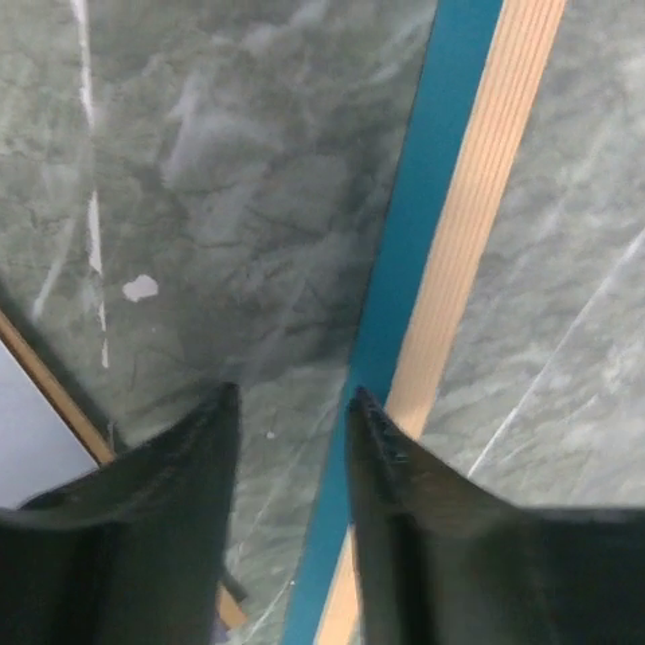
can u tell if the thin brown board @ (62,402) is left or right of gripper Answer: left
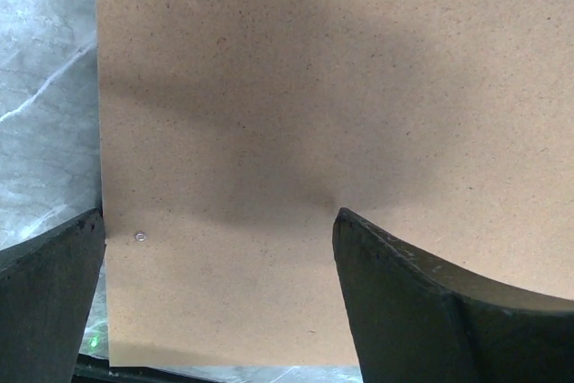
can u tell if the brown board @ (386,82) is left or right of gripper Answer: right
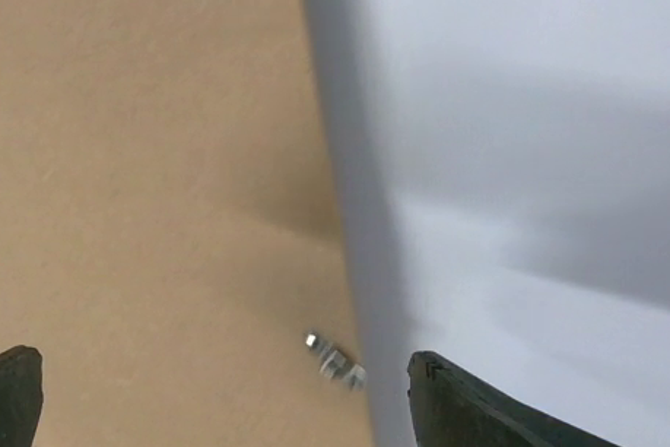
can u tell if the metal clip @ (340,370) is left or right of gripper Answer: right
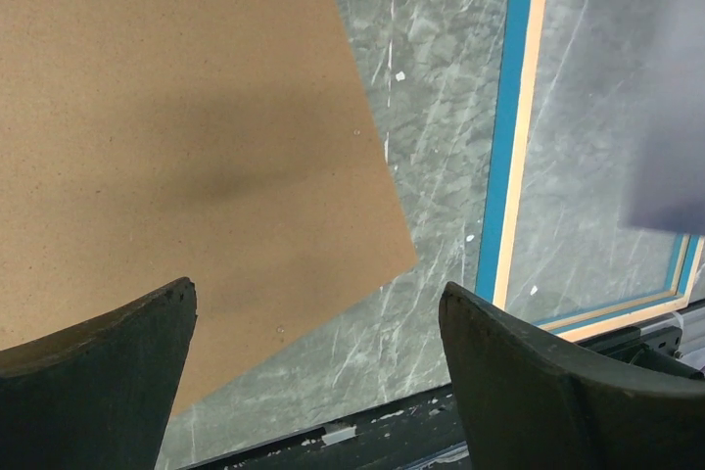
can u tell if the brown board @ (152,146) is left or right of gripper Answer: left
